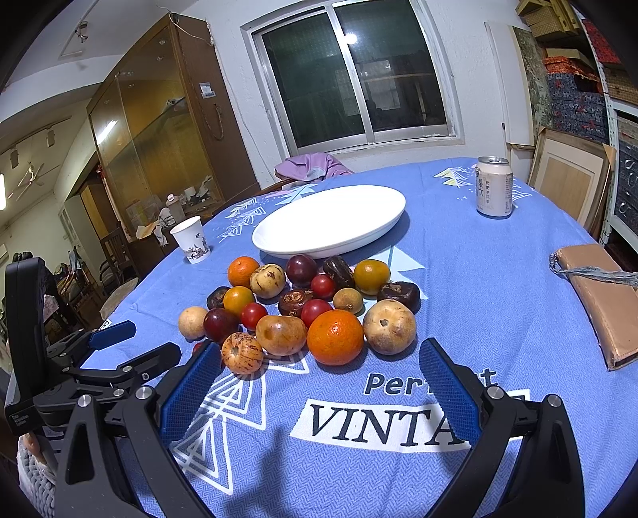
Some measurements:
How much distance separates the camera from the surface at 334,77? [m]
1.203
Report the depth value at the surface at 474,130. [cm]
106.0
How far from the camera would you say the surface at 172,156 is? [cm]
121.6
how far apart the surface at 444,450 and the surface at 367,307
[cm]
15.7
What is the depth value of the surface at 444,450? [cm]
10.5
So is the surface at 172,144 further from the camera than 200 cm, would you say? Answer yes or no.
no
